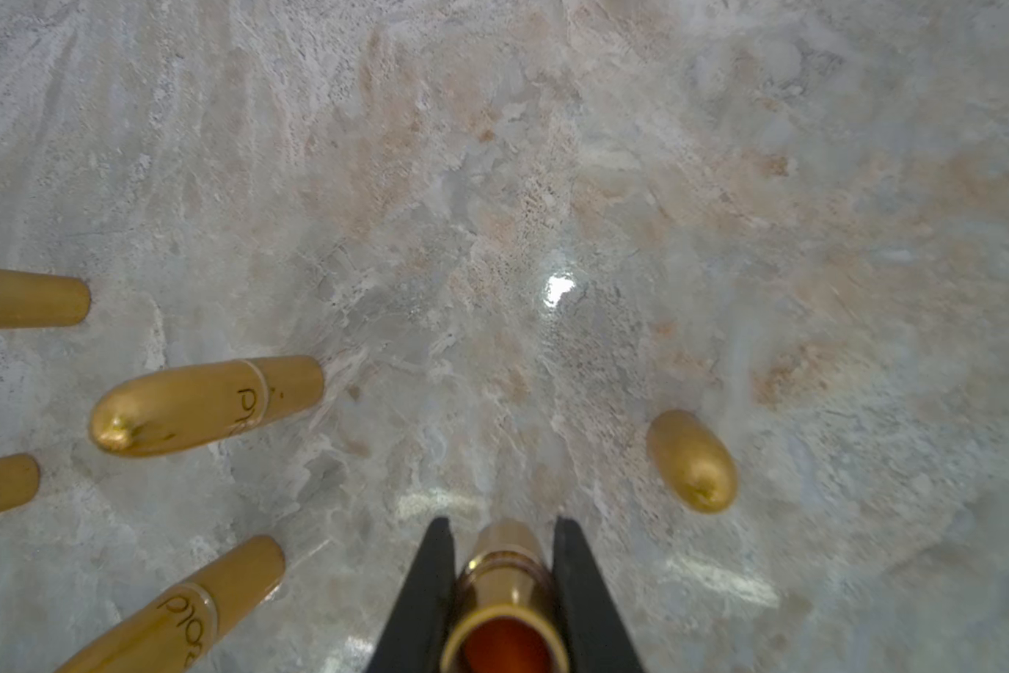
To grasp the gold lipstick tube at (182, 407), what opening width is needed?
approximately 1.8 cm
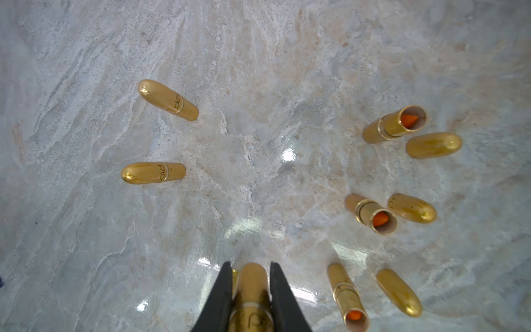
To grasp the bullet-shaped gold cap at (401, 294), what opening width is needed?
approximately 1.7 cm
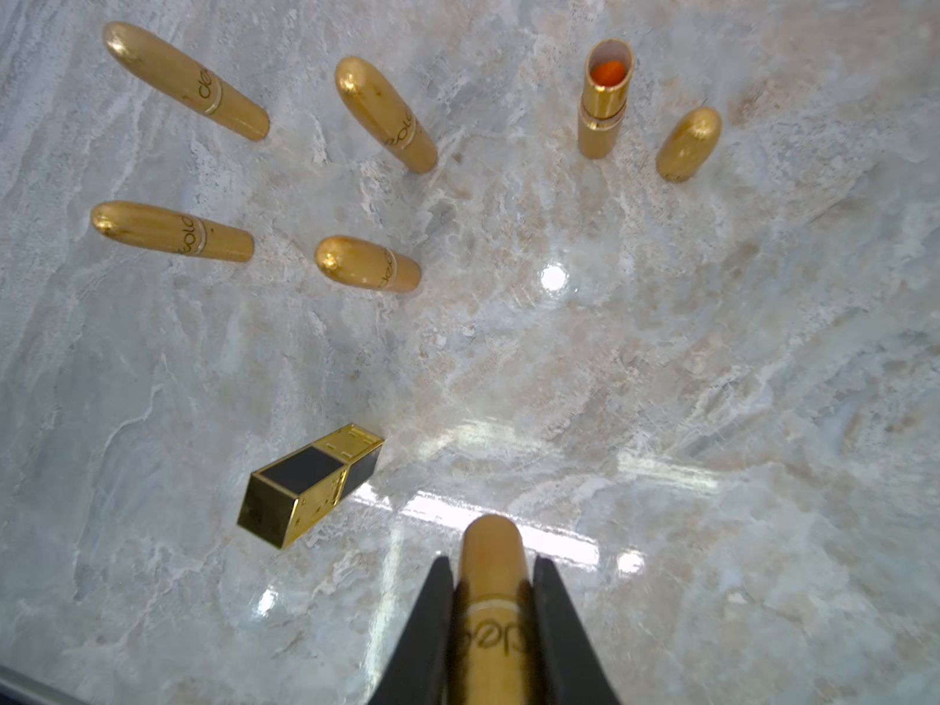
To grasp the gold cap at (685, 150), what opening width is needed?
approximately 1.7 cm
